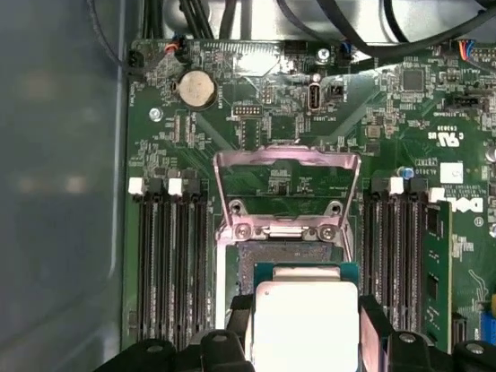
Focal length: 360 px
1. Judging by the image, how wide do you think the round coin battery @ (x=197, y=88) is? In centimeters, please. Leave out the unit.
2.3
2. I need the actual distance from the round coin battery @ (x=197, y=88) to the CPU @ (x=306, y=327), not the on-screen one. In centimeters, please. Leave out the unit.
13.3
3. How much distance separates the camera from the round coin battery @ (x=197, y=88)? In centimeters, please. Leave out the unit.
19.6
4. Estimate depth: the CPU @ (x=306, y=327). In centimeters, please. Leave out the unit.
14.3
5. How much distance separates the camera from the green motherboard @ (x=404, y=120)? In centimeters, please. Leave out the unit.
20.3
